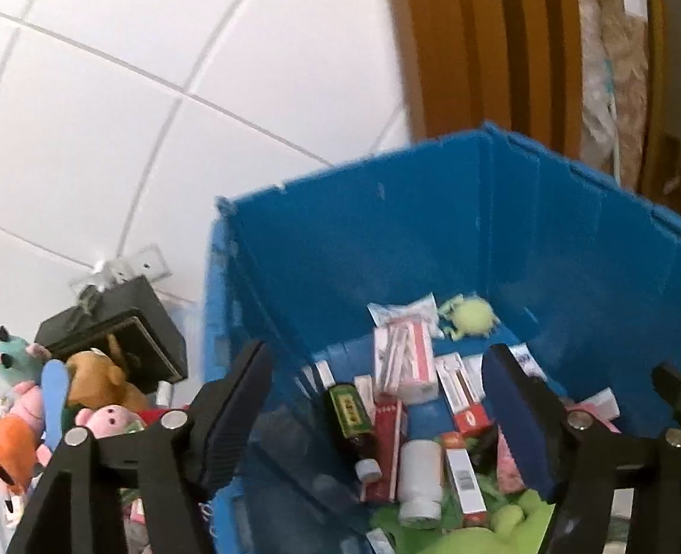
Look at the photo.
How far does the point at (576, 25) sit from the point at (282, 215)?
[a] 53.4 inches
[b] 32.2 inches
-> b
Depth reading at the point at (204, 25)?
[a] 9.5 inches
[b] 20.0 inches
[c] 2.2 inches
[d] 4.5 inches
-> b
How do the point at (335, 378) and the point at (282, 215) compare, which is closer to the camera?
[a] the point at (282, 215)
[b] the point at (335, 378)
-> a
